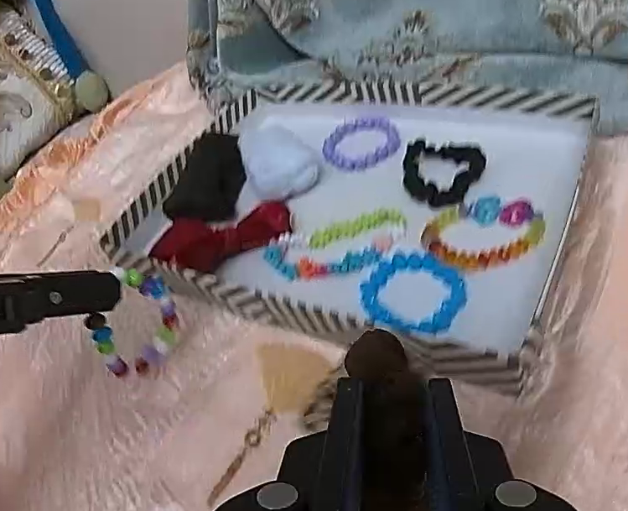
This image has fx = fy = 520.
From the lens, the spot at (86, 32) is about 0.825 m away.
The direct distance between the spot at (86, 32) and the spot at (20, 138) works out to 0.226 m.
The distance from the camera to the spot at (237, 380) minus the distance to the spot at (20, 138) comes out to -0.482 m.
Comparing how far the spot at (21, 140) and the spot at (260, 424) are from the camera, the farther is the spot at (21, 140).
